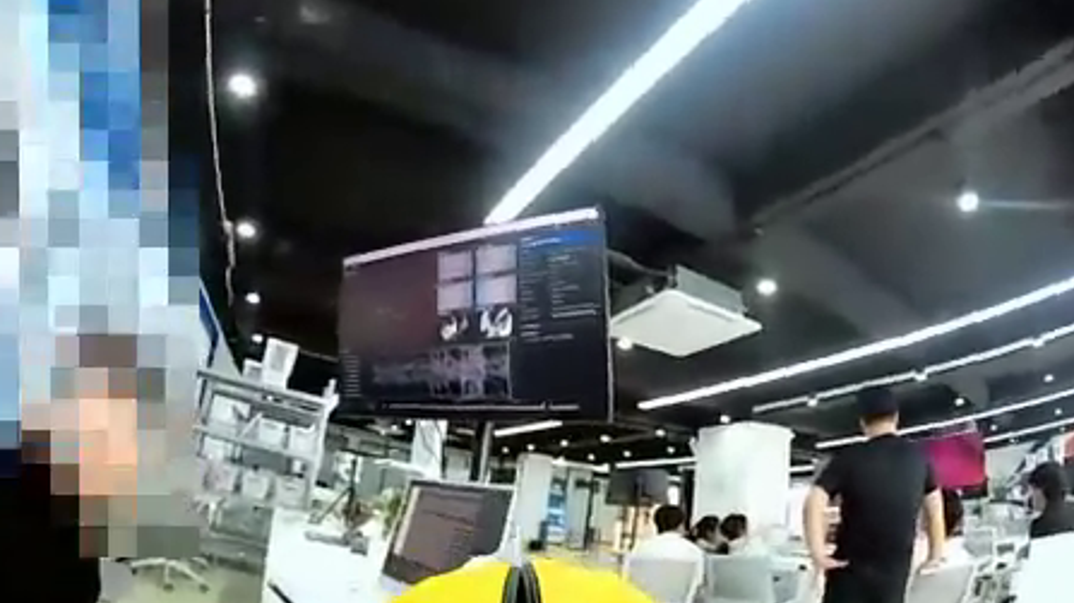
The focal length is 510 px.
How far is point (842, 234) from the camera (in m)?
2.80
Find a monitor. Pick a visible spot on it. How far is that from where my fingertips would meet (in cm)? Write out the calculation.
Where the fingertips would meet: at (560, 539), depth: about 12.8 cm
Monitor: at (472, 325), depth: about 90.0 cm
Ahead = object depth - fingertip depth = 90.0 - 12.8 = 77.2 cm
Right of the fingertips: about -9.4 cm
Down from the fingertips: about -6.9 cm
Straight-line distance = sqrt(ahead^2 + right^2 + down^2) = sqrt(77.2^2 + (-9.4)^2 + (-6.9)^2) = 78.1 cm
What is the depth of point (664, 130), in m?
2.40
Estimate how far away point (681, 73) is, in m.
2.05
